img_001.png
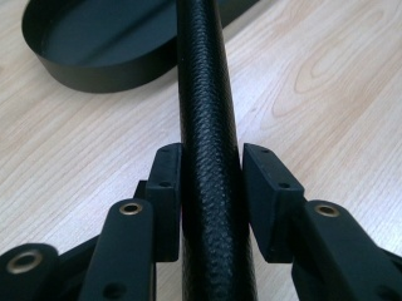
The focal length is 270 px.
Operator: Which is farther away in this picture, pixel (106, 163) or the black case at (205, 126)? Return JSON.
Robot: {"result": "pixel (106, 163)"}
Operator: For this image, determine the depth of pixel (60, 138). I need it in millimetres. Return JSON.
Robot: {"result_mm": 206}
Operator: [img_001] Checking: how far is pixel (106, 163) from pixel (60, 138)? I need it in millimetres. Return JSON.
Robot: {"result_mm": 46}
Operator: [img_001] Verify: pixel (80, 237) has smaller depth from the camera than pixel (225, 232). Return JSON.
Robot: {"result": false}
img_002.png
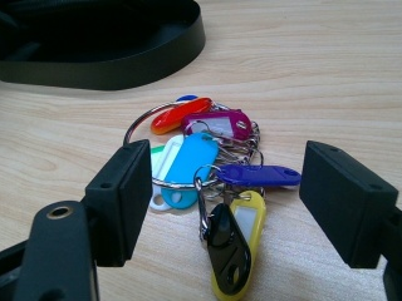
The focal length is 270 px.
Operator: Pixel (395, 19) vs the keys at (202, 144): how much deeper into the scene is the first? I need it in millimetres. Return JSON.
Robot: {"result_mm": 94}
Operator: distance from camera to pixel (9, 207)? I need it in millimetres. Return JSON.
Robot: {"result_mm": 180}
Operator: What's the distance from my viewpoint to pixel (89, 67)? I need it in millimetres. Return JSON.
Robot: {"result_mm": 248}
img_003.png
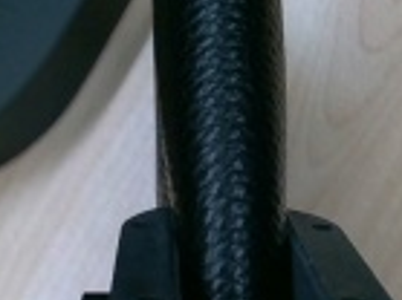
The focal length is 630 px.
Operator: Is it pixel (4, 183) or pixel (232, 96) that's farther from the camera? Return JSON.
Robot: {"result": "pixel (4, 183)"}
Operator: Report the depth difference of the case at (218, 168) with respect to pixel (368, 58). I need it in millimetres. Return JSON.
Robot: {"result_mm": -130}
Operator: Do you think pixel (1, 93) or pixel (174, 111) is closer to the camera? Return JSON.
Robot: {"result": "pixel (174, 111)"}
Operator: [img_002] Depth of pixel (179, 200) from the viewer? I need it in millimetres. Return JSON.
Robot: {"result_mm": 152}
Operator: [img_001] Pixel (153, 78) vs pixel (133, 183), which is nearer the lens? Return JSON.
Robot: {"result": "pixel (133, 183)"}
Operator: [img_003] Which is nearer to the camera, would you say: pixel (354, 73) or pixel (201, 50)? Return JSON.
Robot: {"result": "pixel (201, 50)"}
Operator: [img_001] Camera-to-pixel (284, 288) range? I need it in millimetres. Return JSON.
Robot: {"result_mm": 155}
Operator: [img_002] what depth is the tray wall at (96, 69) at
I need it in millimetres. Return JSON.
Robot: {"result_mm": 248}
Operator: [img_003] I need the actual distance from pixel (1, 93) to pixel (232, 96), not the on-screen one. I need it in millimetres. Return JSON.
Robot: {"result_mm": 178}
